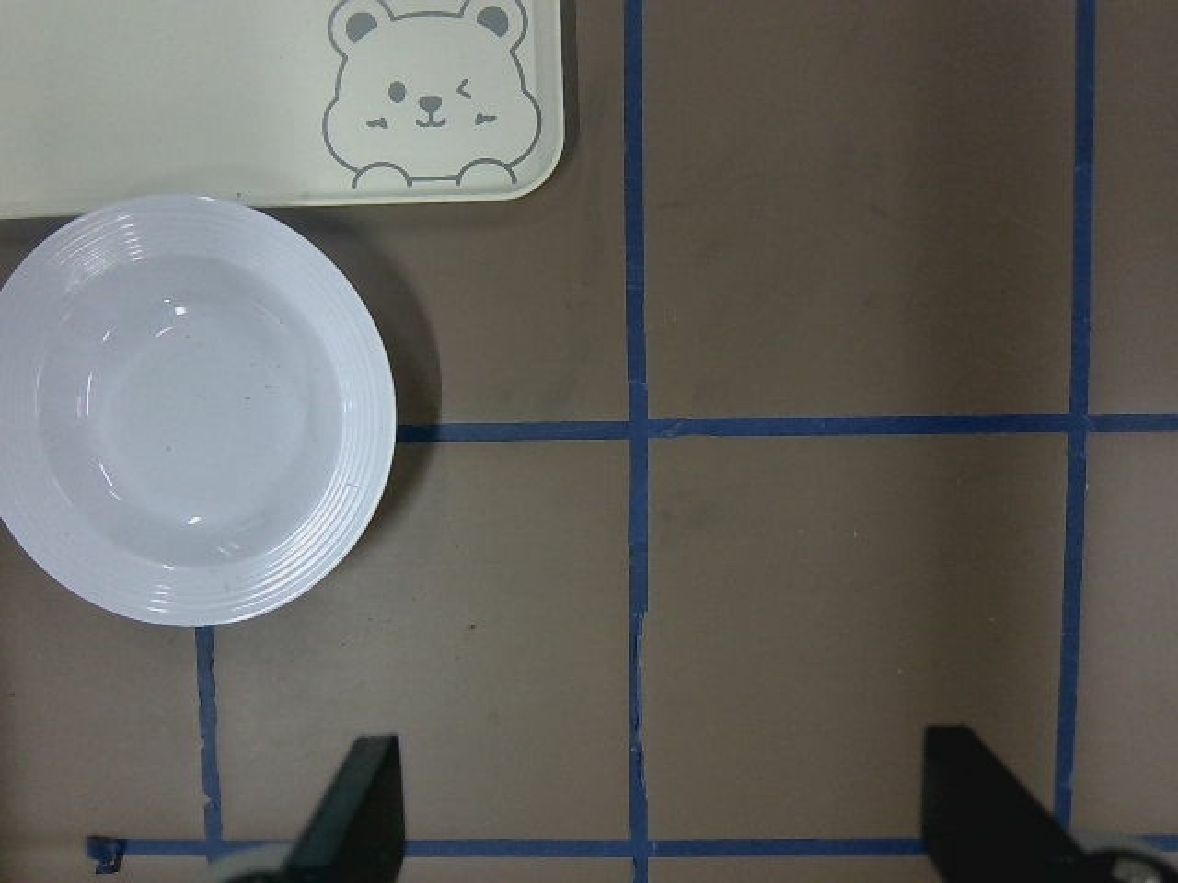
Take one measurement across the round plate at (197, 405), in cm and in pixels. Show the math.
Physical size ≈ 22.1 cm
Edges: (197, 197), (197, 624)
Size in the image = 624 − 197 = 427 px
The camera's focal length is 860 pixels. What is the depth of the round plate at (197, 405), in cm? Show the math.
Distance = focal length × physical size ÷ size in the image = 860 × 22.1 ÷ 427 = 44.5 cm
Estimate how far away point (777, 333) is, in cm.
46.4
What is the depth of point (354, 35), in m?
0.45
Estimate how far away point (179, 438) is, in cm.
47.0
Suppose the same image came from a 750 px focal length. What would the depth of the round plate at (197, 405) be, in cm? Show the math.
Distance = focal length × physical size ÷ size in the image = 750 × 22.1 ÷ 427 = 38.8 cm
